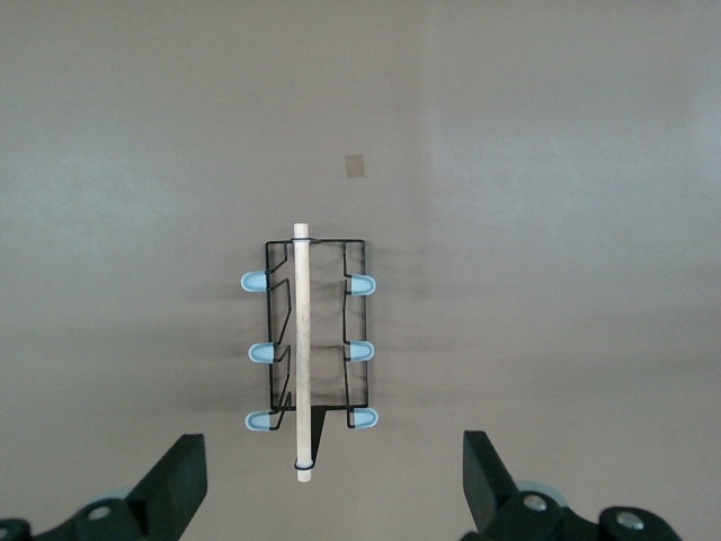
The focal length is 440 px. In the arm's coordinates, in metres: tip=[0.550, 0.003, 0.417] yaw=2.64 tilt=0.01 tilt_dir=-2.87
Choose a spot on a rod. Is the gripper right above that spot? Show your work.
Rod: at (301, 233)
Going straight down, the gripper lands at: (354, 296)
Gap right in the image ≈ -0.044 m
Gap up in the image ≈ 0.082 m
Image right, in the arm's axes = (cos(yaw), sin(yaw)) = (cos(2.64), sin(2.64)) = (-0.877, 0.481)
Image up, in the arm's axes = (-sin(yaw), cos(yaw)) = (-0.481, -0.877)
Move = gap right × image right + gap up × image up = -0.044 × (-0.877, 0.481) + 0.082 × (-0.481, -0.877) = (-0.001, -0.093) m
New position = tip + move = (0.550, 0.003) + (-0.001, -0.093) = (0.549, -0.090) m
Distance to move = √((-0.001)² + (-0.093)²) = 0.093 m
Lined up (within 0.02 m)? 0.093 ≥ 0.02, so no
